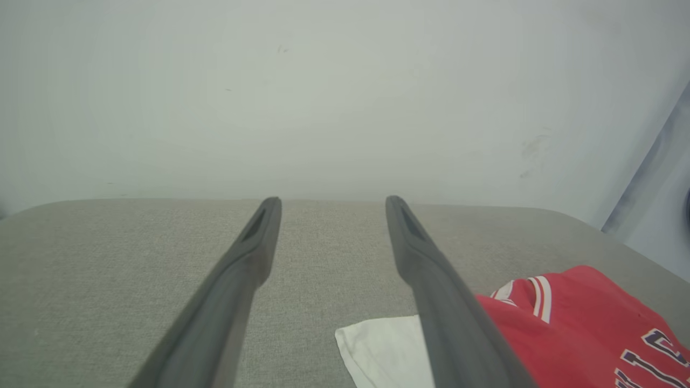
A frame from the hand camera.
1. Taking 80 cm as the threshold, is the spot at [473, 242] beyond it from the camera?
no
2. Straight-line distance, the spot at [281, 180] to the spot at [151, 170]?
roughly 29 cm
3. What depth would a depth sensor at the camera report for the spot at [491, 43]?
roughly 63 cm
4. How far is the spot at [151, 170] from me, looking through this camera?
roughly 59 cm
